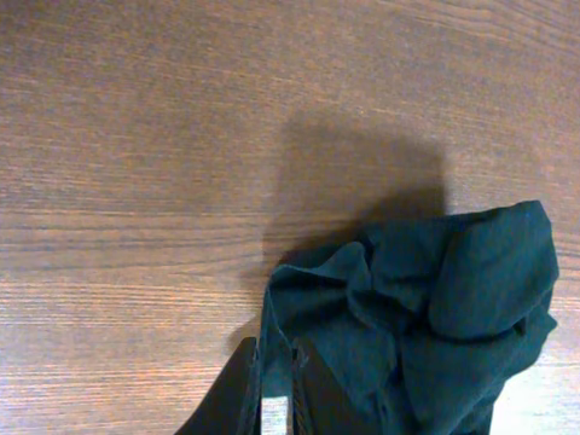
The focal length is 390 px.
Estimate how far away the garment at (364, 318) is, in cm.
23.3
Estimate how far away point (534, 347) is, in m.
0.23
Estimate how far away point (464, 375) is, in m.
0.21
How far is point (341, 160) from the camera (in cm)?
24.4
